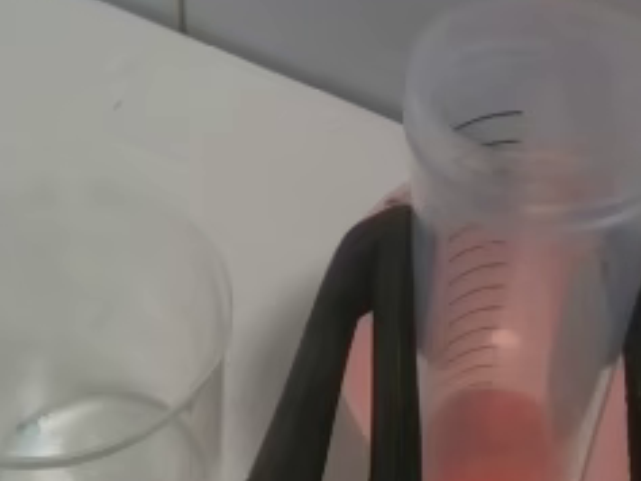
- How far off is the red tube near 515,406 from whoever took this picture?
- approx. 11.9 centimetres
